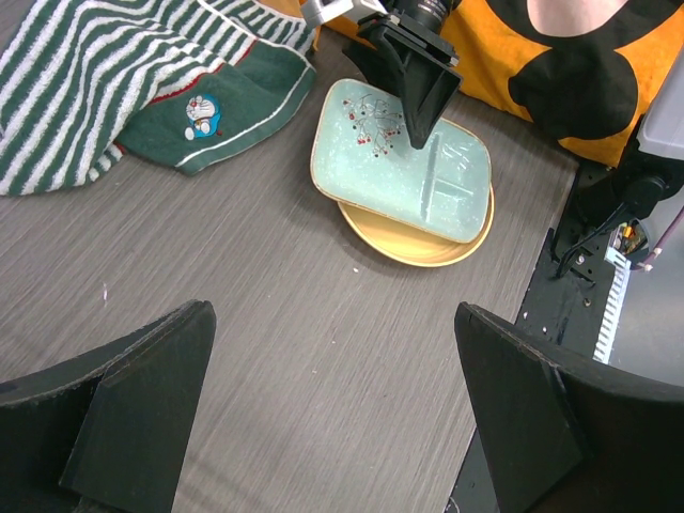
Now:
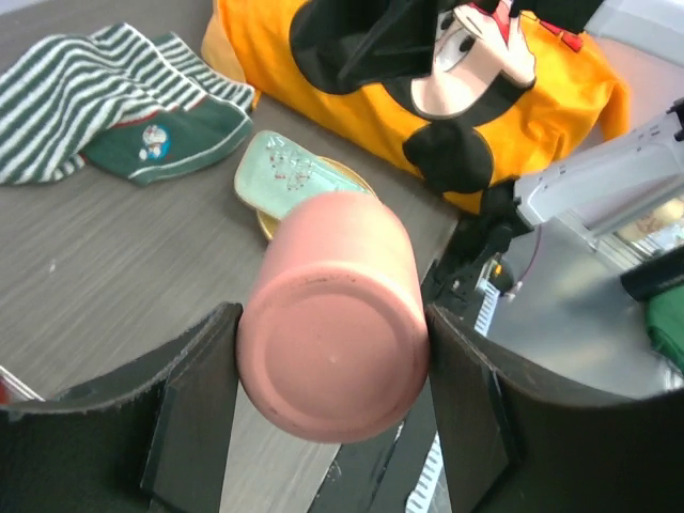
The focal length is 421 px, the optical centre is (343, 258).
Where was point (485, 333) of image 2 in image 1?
[615, 319]
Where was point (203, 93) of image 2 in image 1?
[251, 38]
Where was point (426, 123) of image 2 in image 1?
[546, 49]
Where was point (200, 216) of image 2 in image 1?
[266, 205]
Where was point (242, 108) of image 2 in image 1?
[300, 53]
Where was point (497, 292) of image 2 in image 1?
[628, 264]
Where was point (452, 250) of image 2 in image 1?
[572, 215]
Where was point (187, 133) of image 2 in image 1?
[239, 98]
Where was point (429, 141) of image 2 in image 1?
[547, 74]
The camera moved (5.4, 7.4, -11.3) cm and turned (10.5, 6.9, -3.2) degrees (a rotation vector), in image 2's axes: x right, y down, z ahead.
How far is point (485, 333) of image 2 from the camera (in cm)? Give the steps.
Same point in image 1: (615, 319)
Lens distortion: small
With the camera's turn undone = (615, 319) rotated by (-10.5, -6.9, 3.2) degrees = (553, 408)
Disparity in y = 408 − 333 = 75 px
Pixels from centre = 408 − 258 = 150 px
Depth = (focal length × move down − pixels from centre × move ahead) ÷ disparity = (421 × 7.4 − 150 × (-11.3)) ÷ 75 = (3115.4 − (-1695)) ÷ 75 = 4810.4 ÷ 75 = 64.1 cm
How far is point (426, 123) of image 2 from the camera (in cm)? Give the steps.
Same point in image 1: (546, 49)
Lens distortion: small
With the camera's turn undone = (546, 49) rotated by (-10.5, -6.9, 3.2) degrees = (484, 154)
Disparity in x = 484 − 426 = 58 px
Pixels from centre = 484 − 343 = 141 px
Depth = (focal length × move right − pixels from centre × move ahead) ÷ disparity = (421 × 5.4 − 141 × (-11.3)) ÷ 58 = (2273.4 − (-1593.3)) ÷ 58 = 3866.7 ÷ 58 = 66.7 cm
